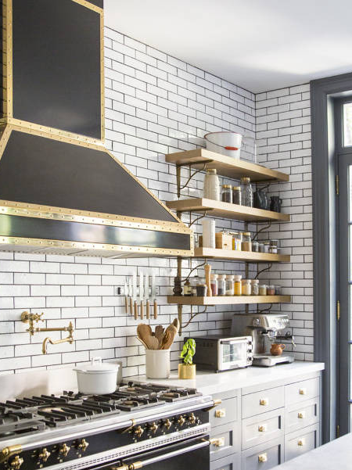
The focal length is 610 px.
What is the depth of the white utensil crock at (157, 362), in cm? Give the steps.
Endpoints: (157, 349), (157, 379)
Actual span ~ 19.6 cm
Span in the image = 379 - 349 = 30 px
Depth = focal length * actual span / span in the image = 610 * 19.6 / 30 = 398.5 cm
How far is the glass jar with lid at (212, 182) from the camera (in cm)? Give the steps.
Endpoints: (211, 168), (211, 200)
Actual span ~ 23.2 cm
Span in the image = 200 - 168 = 32 px
Depth = focal length * actual span / span in the image = 610 * 23.2 / 32 = 442.2 cm
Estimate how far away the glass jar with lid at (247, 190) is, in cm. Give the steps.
Endpoints: (246, 177), (247, 207)
Actual span ~ 24.2 cm
Span in the image = sqrt((247 - 246)**2 + (207 - 177)**2) = 30 px
Depth = focal length * actual span / span in the image = 610 * 24.2 / 30 = 492.1 cm
